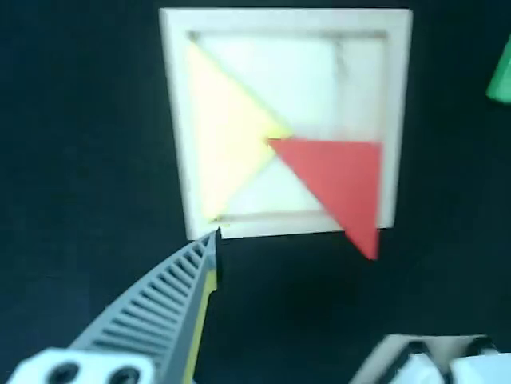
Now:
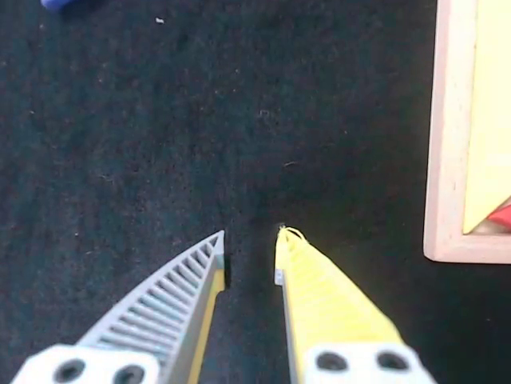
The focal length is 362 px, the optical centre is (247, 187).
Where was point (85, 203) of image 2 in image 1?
out of view
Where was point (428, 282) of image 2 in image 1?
hidden
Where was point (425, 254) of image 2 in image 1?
hidden
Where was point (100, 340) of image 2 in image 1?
on the gripper
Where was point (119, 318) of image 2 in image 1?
on the gripper
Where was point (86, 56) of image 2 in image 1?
out of view
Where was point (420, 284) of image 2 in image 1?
hidden
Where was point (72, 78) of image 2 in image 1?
out of view
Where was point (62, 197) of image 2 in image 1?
out of view
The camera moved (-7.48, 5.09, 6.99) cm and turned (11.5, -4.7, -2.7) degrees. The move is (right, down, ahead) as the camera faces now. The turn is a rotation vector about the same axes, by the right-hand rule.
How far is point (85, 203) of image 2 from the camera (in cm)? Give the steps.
Same point in image 1: out of view, so can't triangulate
Estimated depth ≈ 14.2 cm
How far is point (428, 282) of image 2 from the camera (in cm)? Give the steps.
Same point in image 1: hidden, so can't triangulate
Estimated depth ≈ 14.0 cm
